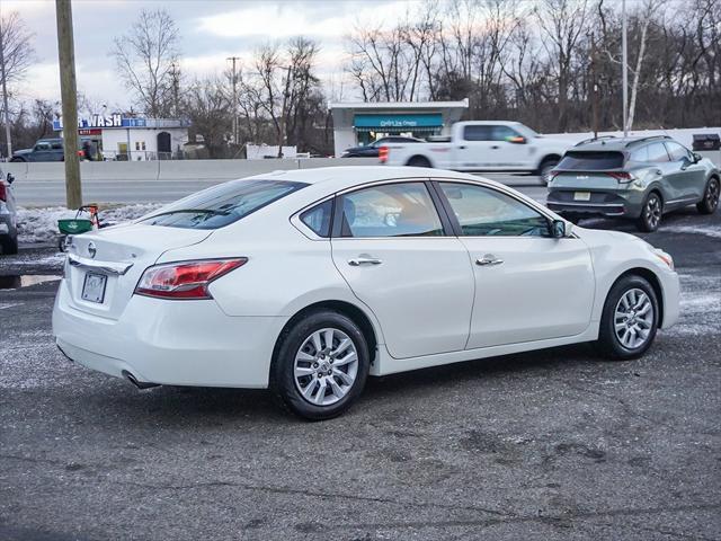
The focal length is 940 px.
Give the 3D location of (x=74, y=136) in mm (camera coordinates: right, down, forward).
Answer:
(-5209, -2435, 17062)

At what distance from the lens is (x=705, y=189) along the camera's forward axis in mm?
17938

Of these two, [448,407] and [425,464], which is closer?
[425,464]

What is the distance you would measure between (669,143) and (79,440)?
14.3 m

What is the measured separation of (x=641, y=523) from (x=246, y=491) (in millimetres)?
1847

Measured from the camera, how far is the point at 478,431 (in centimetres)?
548

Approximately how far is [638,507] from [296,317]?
2169mm

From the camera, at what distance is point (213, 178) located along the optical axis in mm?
36344

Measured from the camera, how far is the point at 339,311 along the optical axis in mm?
5691

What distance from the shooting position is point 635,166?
15.9 metres

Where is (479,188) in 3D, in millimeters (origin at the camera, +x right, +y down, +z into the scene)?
(830, -571, 6535)

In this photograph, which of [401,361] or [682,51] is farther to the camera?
[682,51]

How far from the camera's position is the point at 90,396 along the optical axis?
626cm

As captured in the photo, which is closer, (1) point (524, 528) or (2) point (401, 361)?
(1) point (524, 528)

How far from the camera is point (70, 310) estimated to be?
581 centimetres

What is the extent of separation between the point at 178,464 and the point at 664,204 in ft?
44.0

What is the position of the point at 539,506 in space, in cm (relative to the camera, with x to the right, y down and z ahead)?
(83, 110, 436)

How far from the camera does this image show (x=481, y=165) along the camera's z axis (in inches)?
1043

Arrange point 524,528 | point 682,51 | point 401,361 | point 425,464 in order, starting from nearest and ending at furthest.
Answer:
point 524,528, point 425,464, point 401,361, point 682,51

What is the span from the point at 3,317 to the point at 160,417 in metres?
4.03

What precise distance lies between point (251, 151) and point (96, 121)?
46.1 feet

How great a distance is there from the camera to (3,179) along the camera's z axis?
1352 centimetres

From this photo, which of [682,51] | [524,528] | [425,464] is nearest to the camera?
[524,528]
